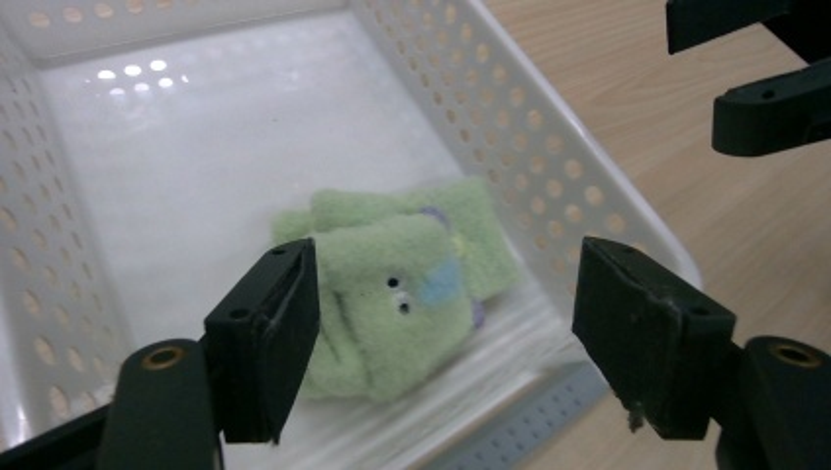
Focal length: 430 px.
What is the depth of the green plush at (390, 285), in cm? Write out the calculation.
Actual size: about 7.2 cm
Edges: (384, 400), (394, 216)
Size in pixels = sqrt((394 - 384)^2 + (400 - 216)^2) = 184 px
Distance from the camera = focal length * actual size / size in pixels = 430 * 7.2 / 184 = 16.8 cm
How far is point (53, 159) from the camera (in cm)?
19.7
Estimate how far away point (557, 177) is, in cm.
20.0
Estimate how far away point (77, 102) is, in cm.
22.7
